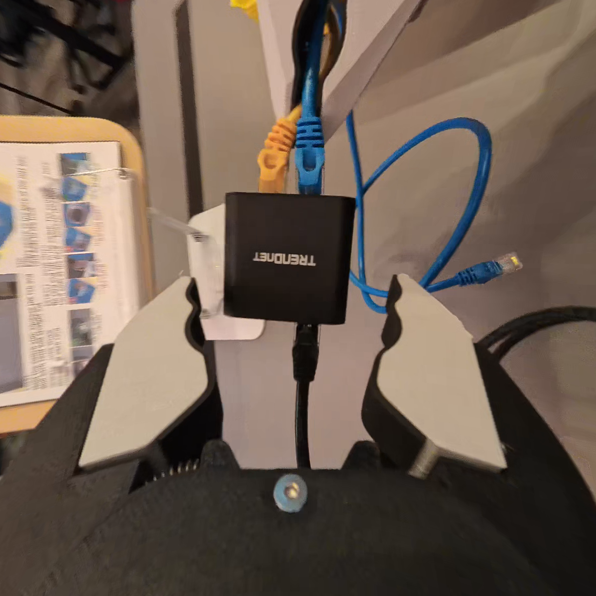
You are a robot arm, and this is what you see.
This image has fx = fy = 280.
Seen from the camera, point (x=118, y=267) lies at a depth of 0.311m.
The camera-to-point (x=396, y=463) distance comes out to 0.070m.
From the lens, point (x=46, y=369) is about 0.300m away.
